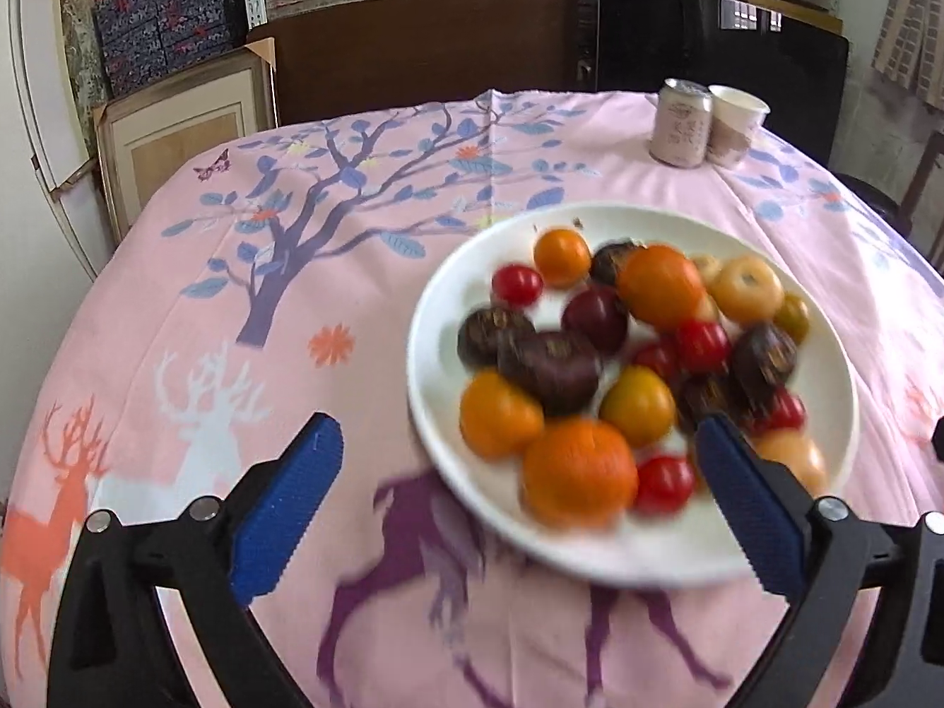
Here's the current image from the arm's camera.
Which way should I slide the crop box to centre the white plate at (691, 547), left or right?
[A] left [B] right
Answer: [B] right
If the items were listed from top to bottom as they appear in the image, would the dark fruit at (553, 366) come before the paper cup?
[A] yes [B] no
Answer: [B] no
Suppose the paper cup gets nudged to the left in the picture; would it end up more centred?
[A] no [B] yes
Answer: [B] yes
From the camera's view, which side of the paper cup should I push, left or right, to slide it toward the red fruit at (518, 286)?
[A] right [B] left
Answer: [A] right
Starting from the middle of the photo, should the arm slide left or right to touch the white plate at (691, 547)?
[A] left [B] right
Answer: [B] right
